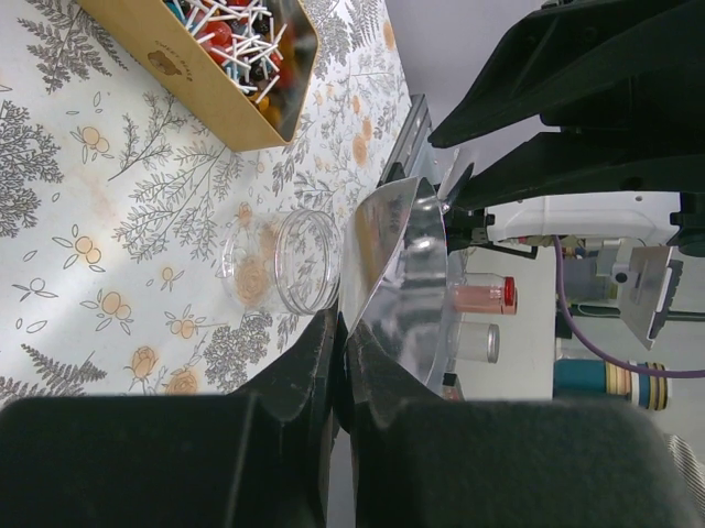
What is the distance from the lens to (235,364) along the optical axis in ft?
1.125

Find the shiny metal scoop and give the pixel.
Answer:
(397, 276)

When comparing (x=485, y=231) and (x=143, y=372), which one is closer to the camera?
(x=143, y=372)

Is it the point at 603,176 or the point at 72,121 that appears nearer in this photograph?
the point at 603,176

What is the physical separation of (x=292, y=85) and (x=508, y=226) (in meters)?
0.304

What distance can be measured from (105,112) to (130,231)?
0.069 m

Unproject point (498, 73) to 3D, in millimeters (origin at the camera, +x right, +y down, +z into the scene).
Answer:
(74, -94, 206)

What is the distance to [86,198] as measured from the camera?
0.773ft

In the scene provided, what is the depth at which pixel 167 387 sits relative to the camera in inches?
11.22

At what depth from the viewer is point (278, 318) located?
0.393 m

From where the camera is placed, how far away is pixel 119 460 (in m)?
0.030

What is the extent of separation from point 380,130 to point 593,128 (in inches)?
16.55

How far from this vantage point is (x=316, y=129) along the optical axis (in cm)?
45.3

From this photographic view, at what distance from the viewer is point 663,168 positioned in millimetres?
185

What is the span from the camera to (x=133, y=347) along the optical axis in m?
0.263

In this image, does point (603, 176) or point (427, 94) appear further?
point (427, 94)

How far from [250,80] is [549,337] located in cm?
256.1

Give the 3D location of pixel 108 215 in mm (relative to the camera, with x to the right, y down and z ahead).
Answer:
(-136, -31, 248)
